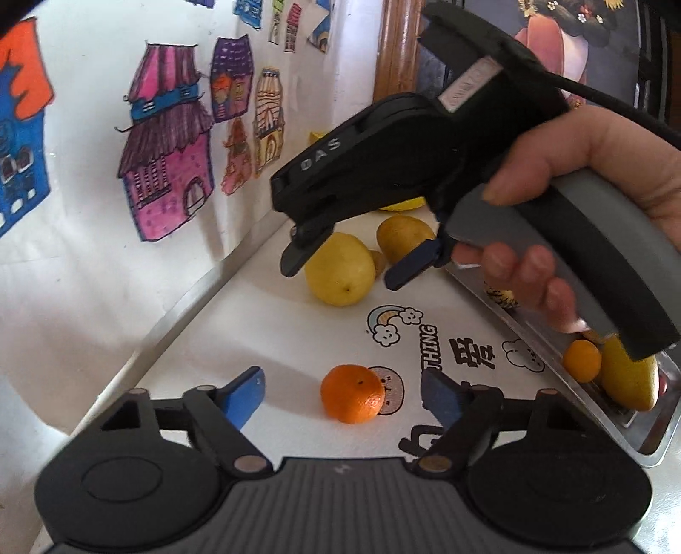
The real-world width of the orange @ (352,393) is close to 33 millimeters.
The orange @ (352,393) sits 149 millimeters from the camera.
